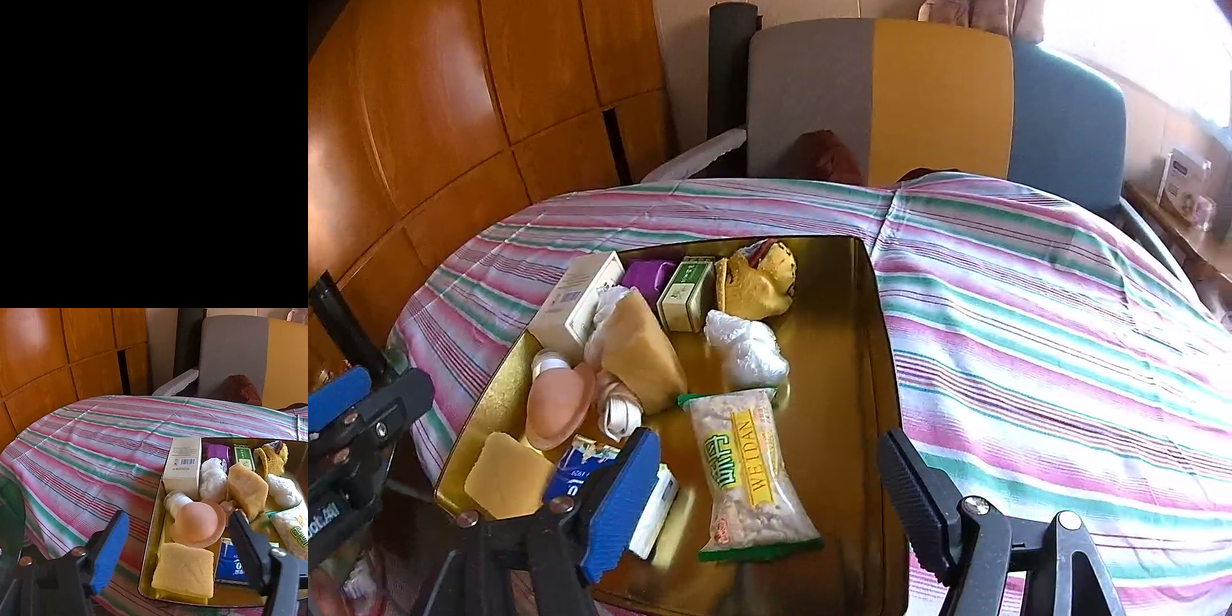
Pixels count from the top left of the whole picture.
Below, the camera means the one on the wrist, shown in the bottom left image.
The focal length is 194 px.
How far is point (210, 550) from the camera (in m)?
0.23
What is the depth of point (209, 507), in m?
0.25
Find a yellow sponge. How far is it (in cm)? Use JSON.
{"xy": [184, 569], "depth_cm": 18.5}
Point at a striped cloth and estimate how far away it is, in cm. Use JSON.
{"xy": [94, 443], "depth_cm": 47.3}
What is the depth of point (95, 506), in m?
0.31
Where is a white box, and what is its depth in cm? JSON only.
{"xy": [184, 466], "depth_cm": 29.1}
